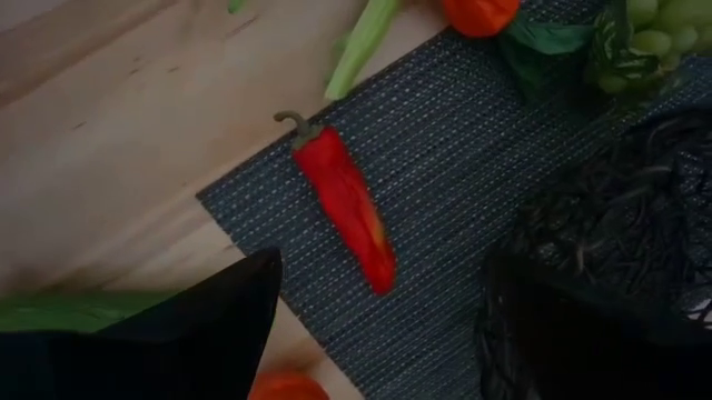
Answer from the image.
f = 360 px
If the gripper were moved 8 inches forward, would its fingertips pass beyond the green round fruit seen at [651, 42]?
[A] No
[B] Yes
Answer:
B
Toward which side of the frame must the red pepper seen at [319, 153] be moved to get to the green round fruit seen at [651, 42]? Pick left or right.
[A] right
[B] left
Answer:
A
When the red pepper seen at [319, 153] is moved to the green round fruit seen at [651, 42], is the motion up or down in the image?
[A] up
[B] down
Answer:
A
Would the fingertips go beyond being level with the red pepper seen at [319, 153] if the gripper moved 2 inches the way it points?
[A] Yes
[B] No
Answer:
B
